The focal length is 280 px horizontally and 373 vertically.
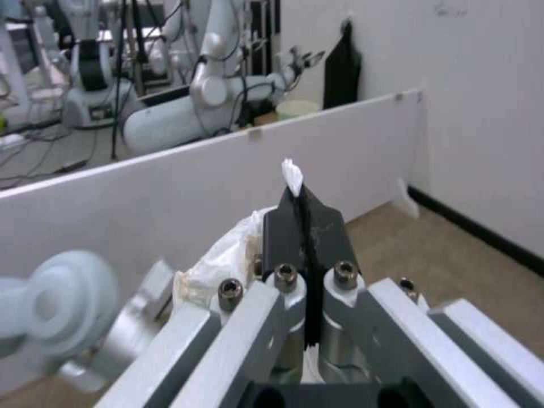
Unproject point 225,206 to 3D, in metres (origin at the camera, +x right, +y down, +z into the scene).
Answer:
(-0.148, 0.005, 0.892)

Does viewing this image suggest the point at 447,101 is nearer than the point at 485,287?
No

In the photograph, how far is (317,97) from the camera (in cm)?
192.7

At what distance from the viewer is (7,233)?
61.9 centimetres

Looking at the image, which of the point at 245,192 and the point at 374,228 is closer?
the point at 245,192

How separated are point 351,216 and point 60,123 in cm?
235.2

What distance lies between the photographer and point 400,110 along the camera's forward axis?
1226mm

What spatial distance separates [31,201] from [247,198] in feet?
1.839

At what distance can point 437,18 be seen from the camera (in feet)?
3.765

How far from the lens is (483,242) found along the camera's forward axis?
114.5 centimetres

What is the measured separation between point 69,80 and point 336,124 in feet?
6.864

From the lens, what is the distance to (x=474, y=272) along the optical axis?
3.348 feet

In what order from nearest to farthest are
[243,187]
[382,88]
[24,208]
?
[24,208] → [243,187] → [382,88]

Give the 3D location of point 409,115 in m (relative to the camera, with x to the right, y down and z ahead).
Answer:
(0.647, -0.311, 1.268)

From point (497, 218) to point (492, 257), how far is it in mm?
122

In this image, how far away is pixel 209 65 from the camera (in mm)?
989

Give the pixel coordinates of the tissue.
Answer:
(292, 173)

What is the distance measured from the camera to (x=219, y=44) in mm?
993
